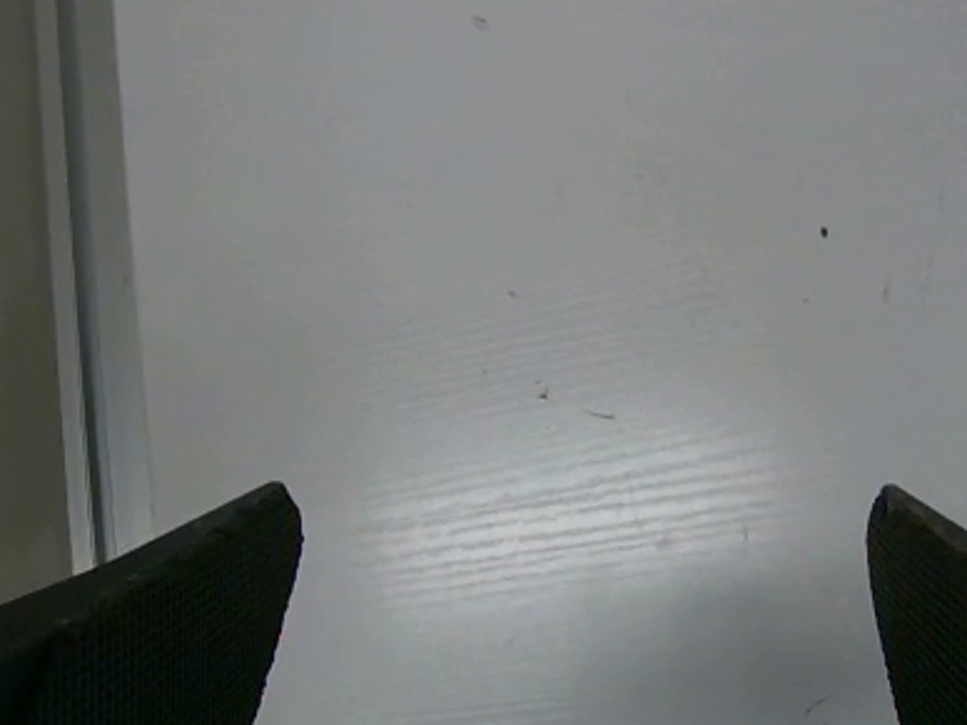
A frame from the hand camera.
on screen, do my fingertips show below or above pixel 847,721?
above
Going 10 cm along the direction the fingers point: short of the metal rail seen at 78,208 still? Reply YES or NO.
YES
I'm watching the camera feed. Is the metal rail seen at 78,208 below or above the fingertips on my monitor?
above
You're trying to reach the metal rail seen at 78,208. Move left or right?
left
